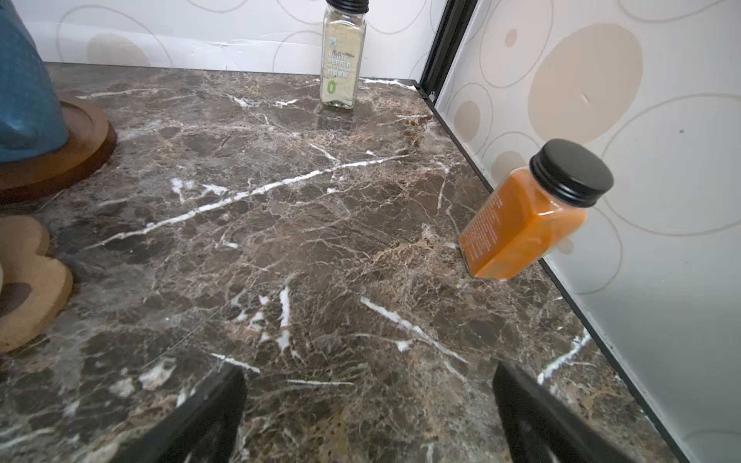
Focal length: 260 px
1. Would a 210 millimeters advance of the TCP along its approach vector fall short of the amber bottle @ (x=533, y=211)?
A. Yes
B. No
B
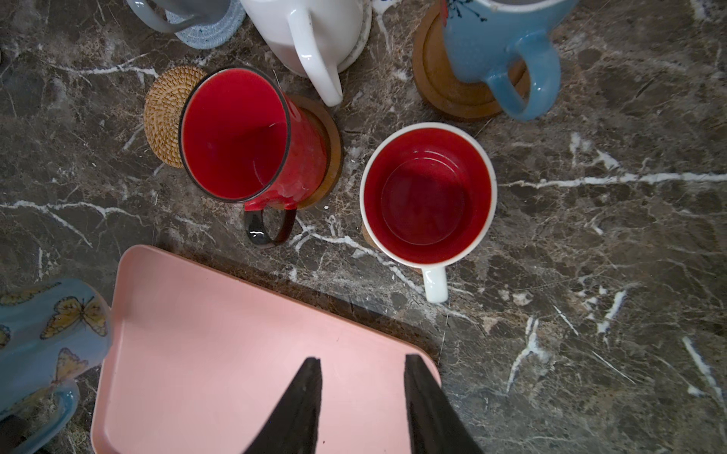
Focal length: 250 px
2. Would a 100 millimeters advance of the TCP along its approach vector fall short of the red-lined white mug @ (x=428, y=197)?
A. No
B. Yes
B
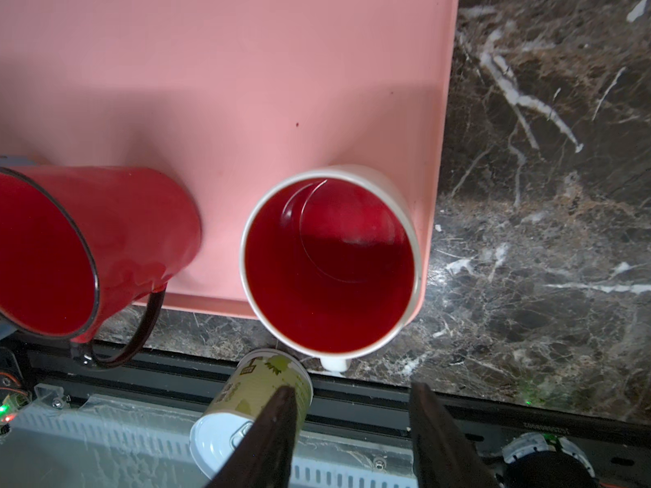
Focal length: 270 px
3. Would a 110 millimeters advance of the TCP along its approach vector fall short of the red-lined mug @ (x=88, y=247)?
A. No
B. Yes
A
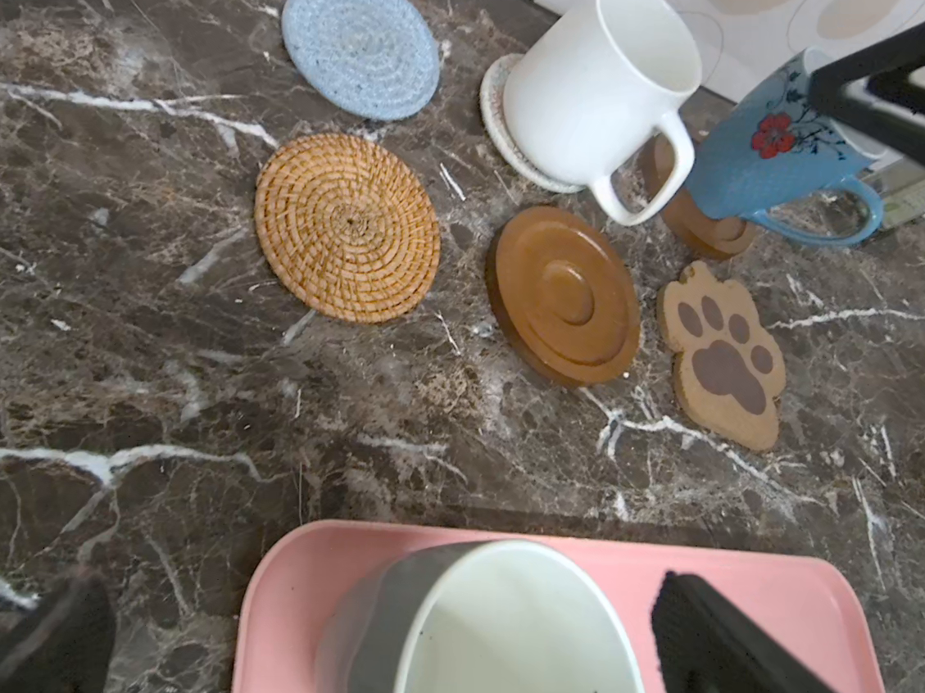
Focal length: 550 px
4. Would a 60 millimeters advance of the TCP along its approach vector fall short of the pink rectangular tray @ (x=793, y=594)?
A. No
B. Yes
B
